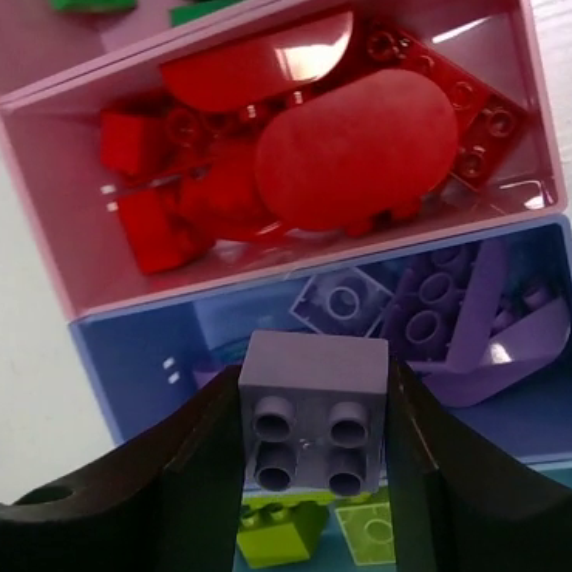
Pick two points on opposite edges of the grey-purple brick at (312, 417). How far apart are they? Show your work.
Actual size ≈ 3.5 cm
Opposite edges: (311, 492), (315, 334)
Size in pixels = √((315 - 311)² + (492 - 334)²) = 158 px
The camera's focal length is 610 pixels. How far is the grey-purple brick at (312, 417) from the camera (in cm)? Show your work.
Distance = focal length · actual size / size in pixels = 610 · 3.5 / 158 = 13.5 cm
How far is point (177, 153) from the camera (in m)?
0.235
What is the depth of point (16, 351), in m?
0.319
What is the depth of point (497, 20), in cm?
21.4
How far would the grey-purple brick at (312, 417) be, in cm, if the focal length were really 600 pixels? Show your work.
Distance = focal length · actual size / size in pixels = 600 · 3.5 / 158 = 13.3 cm
